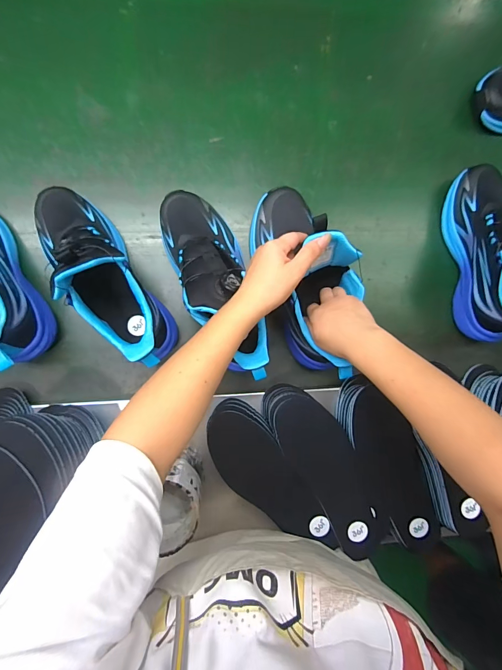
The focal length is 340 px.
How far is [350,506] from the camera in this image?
0.452m

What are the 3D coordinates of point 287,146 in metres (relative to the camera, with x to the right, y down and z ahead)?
(0.056, -0.287, 0.511)

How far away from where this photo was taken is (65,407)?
42.2cm

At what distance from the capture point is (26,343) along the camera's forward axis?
16.63 inches

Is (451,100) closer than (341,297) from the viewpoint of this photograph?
No

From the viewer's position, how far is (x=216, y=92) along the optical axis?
502 millimetres

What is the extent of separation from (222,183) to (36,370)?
0.384 m

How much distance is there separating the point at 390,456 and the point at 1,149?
0.692m

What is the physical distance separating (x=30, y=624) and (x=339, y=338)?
32.8 centimetres

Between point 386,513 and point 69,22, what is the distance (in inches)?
32.74

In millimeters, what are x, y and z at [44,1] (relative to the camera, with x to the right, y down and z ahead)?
(-299, -484, 486)

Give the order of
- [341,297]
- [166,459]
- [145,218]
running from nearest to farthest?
1. [166,459]
2. [341,297]
3. [145,218]

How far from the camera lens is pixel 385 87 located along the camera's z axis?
1.737ft

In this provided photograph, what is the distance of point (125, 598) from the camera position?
0.676 feet

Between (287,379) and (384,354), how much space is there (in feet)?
0.664

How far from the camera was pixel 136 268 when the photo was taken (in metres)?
0.497

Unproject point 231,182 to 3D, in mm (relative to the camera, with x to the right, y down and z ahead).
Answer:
(-29, -228, 503)

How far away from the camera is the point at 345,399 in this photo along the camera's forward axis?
0.477 m

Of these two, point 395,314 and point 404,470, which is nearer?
point 404,470

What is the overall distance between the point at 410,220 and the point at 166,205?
0.377m

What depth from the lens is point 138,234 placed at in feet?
1.601

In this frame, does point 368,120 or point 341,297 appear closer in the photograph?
point 341,297

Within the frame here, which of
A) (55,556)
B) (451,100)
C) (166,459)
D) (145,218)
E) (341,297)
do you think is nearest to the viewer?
(55,556)
